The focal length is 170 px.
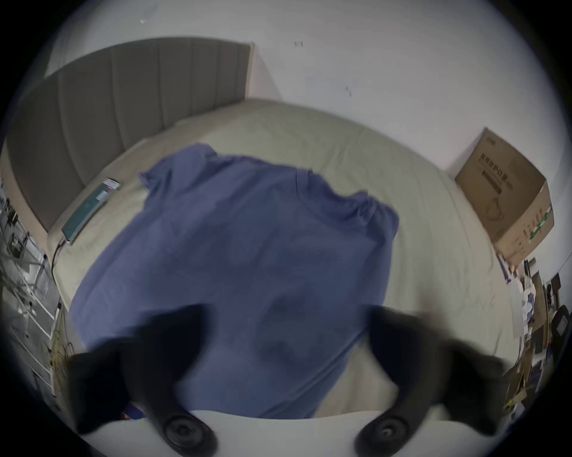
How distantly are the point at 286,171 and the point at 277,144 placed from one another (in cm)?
14.9

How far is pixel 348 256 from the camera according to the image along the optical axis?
0.637ft

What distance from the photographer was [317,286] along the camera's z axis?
17.1 centimetres

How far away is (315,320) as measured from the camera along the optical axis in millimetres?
149

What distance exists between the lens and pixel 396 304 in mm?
173

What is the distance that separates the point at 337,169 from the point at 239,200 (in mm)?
227

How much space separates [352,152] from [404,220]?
24.2 centimetres

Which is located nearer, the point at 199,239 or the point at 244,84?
the point at 199,239

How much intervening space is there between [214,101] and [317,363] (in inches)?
35.31

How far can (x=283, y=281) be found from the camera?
0.169 metres

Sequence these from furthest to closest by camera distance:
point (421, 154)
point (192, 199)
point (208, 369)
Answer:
point (421, 154) → point (192, 199) → point (208, 369)

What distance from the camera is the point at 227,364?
0.110 meters

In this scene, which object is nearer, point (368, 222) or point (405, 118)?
point (368, 222)

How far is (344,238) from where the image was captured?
0.209 meters

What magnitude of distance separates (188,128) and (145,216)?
0.342 m

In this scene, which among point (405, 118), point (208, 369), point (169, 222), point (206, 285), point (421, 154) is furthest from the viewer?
point (421, 154)

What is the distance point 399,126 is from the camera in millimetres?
709

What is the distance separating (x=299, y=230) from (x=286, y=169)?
109 millimetres

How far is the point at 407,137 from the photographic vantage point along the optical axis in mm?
734

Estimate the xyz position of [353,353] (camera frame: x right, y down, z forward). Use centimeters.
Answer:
(6.9, 12.8, 13.5)

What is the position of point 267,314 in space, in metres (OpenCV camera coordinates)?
(-0.017, 0.081, 0.148)

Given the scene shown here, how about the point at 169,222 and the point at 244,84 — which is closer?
the point at 169,222

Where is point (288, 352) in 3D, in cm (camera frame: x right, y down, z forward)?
(0.2, 11.2, 12.7)
